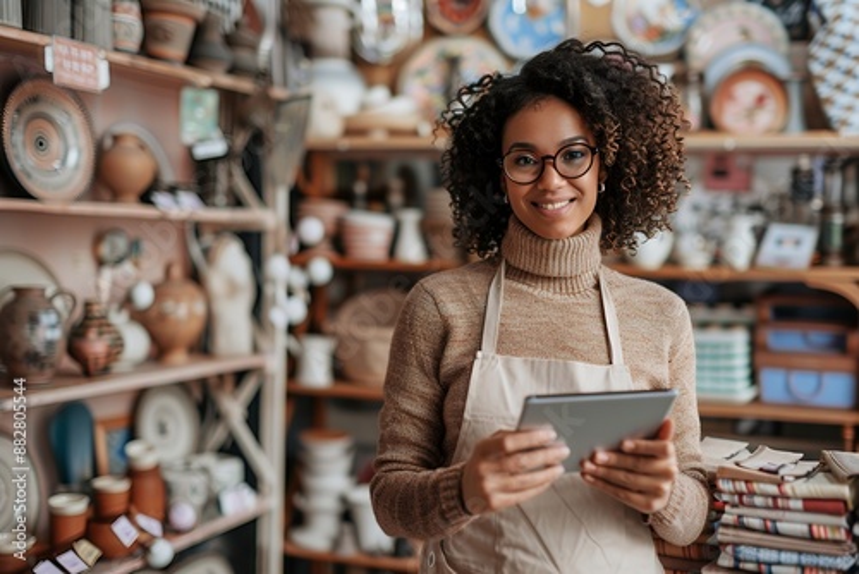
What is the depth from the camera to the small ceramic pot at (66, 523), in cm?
181.5
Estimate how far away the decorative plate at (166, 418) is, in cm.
232.2
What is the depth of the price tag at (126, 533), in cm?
190.0
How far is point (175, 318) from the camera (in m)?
2.164
